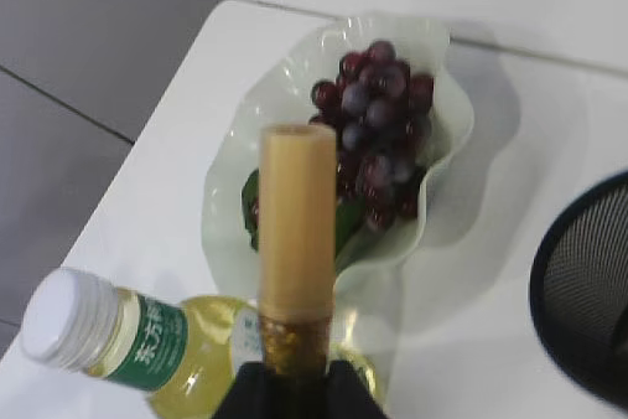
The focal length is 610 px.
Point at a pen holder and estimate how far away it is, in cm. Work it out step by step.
Location: (602, 253)
Edge pixels: (587, 191), (618, 404)
Size in pixels = sqrt((618 - 587)^2 + (404 - 191)^2) = 215 px
Physical size ≈ 7.6 cm
Depth = focal length * physical size / size in pixels = 610 * 7.6 / 215 = 21.6 cm
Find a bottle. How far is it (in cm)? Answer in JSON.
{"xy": [181, 355], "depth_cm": 27.7}
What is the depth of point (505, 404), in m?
0.321
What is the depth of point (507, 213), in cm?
36.2
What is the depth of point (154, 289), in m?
0.583
